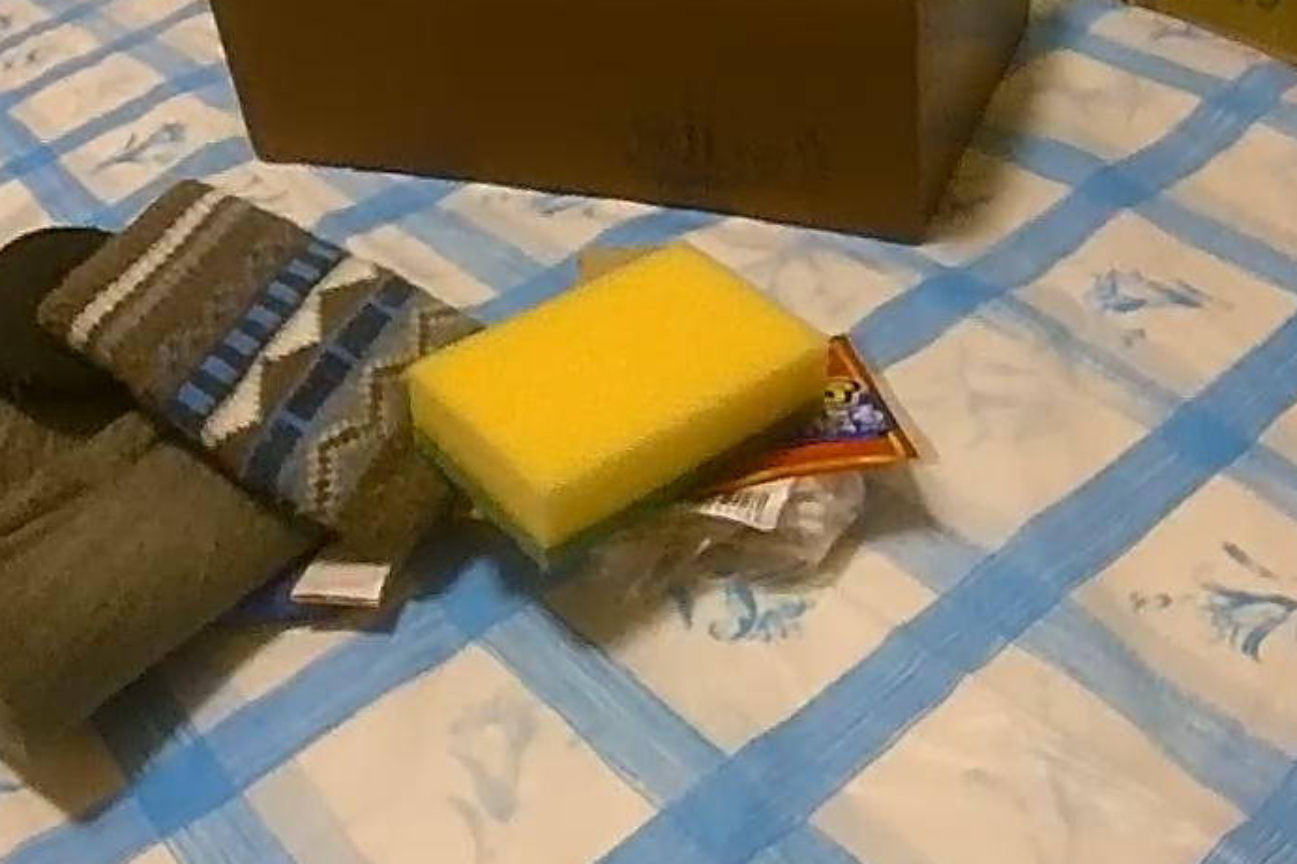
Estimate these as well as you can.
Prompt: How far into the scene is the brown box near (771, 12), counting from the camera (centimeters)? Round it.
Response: 49cm.

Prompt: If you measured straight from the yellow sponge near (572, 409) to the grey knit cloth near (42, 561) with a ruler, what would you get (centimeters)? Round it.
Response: 16cm.

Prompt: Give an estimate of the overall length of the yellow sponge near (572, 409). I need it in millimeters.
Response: 113mm.

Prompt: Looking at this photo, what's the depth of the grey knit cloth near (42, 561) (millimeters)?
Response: 390mm.

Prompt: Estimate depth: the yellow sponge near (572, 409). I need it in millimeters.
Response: 401mm.

